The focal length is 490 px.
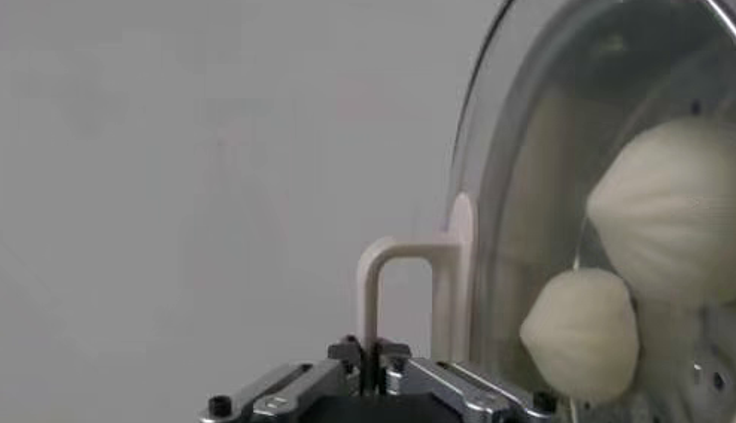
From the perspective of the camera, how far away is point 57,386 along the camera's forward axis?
0.538 metres

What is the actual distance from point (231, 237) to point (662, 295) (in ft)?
1.404

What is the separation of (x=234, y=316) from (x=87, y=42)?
1.128 feet

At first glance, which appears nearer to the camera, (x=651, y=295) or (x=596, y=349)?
(x=651, y=295)

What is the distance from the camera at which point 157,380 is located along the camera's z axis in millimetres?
539

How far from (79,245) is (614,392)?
538mm

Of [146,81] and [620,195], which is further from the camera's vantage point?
[146,81]

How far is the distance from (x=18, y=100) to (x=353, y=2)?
0.388 metres

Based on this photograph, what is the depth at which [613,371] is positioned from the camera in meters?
0.258

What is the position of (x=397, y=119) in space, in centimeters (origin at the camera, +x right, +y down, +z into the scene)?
(3.0, -9.8, 53.5)

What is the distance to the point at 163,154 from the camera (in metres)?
0.533

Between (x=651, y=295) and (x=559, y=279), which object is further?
(x=559, y=279)

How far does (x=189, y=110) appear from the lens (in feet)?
1.745

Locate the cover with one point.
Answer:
(516, 209)

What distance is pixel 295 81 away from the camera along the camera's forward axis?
0.528m

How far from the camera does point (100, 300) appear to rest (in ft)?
1.763

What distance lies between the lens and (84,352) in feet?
1.766

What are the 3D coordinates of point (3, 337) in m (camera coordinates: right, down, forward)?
(-0.425, 0.146, 0.536)
